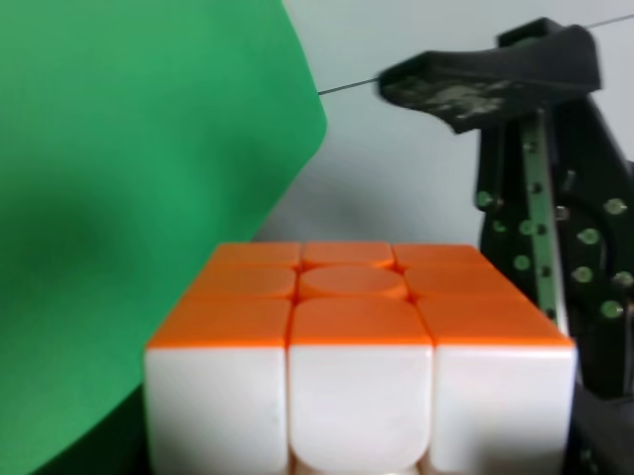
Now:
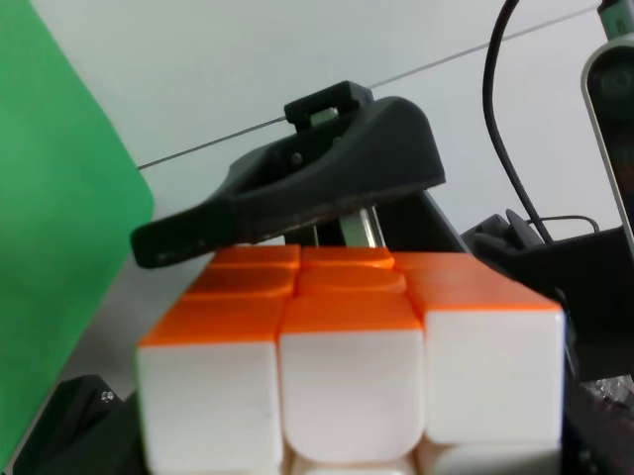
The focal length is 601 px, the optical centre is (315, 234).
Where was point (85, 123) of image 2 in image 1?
[281, 45]
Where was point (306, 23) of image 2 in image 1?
out of view
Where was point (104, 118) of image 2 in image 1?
[296, 43]
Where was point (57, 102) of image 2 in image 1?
[261, 23]
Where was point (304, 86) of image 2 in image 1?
[493, 28]
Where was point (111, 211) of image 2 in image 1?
[291, 129]
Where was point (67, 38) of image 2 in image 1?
out of view
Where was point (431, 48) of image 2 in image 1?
out of view
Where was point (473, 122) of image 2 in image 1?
out of view
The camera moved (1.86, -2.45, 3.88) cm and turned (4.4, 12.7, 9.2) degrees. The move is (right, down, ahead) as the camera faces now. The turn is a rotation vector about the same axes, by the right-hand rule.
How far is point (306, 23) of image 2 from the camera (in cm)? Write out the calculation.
Match in image 1: out of view, so can't triangulate
Depth by eye ~ 57.0 cm
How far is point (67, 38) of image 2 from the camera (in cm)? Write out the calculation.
Match in image 1: out of view, so can't triangulate
Depth by eye ~ 60.2 cm
